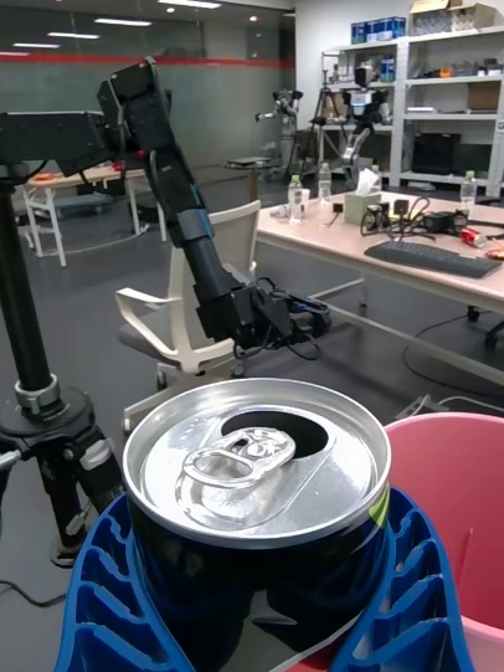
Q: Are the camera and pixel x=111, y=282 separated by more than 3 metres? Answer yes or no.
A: Yes
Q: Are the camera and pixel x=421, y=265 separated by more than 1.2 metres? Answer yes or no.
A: Yes
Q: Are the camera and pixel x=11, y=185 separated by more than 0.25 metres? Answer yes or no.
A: Yes
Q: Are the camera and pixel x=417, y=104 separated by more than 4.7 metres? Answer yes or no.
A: Yes
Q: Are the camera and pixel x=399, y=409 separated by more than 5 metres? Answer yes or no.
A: No
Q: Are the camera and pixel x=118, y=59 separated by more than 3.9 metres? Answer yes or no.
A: Yes
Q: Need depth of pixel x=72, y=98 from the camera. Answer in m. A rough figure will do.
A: 6.3 metres
